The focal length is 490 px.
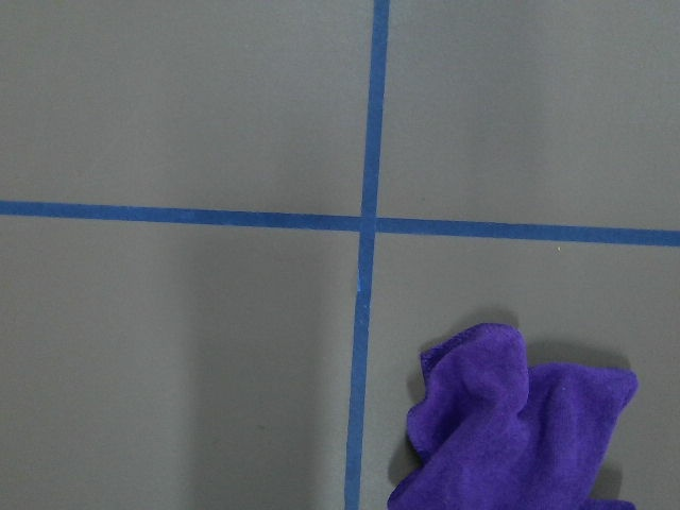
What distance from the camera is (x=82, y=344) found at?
337 millimetres

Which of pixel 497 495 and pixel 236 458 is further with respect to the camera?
pixel 236 458

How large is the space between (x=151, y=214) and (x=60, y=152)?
77 mm

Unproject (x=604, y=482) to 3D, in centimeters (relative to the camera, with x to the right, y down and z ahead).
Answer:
(17.1, 15.0, 31.9)

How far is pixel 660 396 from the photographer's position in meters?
0.31

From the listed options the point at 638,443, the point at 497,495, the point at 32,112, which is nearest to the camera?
the point at 497,495

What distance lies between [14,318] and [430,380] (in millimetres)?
287

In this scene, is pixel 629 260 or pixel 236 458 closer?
pixel 629 260

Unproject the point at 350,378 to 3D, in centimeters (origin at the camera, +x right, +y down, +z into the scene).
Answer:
(0.6, 8.3, 32.5)

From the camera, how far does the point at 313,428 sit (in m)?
0.33

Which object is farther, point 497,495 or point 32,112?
point 32,112

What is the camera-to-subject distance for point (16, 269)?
0.34 m

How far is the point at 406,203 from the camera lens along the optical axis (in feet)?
1.05

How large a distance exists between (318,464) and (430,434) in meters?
0.08

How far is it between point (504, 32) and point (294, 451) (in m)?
0.30

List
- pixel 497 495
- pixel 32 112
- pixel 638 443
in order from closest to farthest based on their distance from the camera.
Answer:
1. pixel 497 495
2. pixel 638 443
3. pixel 32 112

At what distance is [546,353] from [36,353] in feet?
1.13

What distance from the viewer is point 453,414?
0.30 m

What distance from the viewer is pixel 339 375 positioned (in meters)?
0.33

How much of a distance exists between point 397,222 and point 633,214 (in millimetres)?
148

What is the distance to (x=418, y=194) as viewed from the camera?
319 mm

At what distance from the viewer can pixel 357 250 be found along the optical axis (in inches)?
12.69

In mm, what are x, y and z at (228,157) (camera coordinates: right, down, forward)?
(-75, -64, 327)
